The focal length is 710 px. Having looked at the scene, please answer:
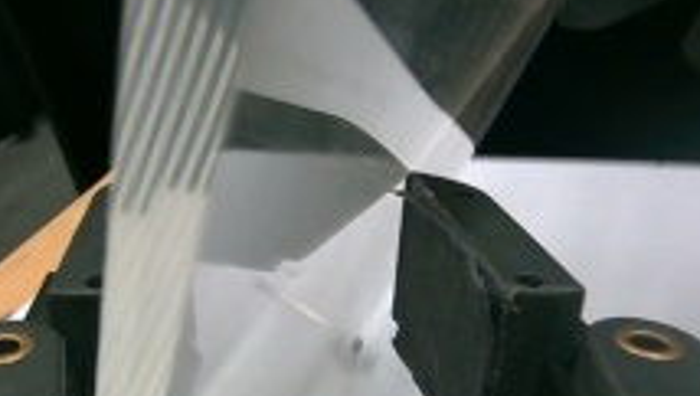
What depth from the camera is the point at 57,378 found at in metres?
0.068

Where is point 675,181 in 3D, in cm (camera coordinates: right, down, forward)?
(20.8, -0.9, 50.0)

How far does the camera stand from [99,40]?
1.402 meters

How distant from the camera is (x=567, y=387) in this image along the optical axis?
8.0cm

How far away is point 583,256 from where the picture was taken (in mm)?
443

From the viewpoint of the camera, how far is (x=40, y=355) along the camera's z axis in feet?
0.232

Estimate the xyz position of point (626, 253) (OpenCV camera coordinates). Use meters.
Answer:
(0.158, 0.034, 0.440)

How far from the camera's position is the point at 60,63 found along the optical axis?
4.703 feet

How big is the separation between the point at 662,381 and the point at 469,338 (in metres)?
0.022

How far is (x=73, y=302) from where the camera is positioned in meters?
0.079

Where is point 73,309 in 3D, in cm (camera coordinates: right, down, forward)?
(-3.2, 1.3, 7.9)

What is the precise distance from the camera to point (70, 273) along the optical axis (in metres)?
0.084

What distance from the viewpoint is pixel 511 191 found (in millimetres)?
518
